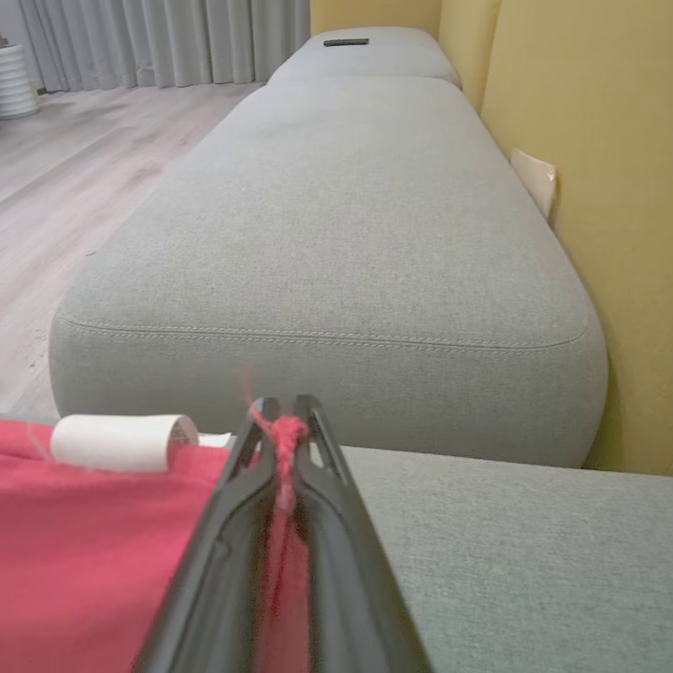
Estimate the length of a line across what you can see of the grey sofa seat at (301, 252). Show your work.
Physical size ≈ 50.7 cm
Edges: (112, 235), (578, 279)
Apparent size = √((578 − 112)² + (279 − 235)²) = 468 px
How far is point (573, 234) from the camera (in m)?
0.54
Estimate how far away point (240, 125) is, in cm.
83.5
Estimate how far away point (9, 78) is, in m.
2.61
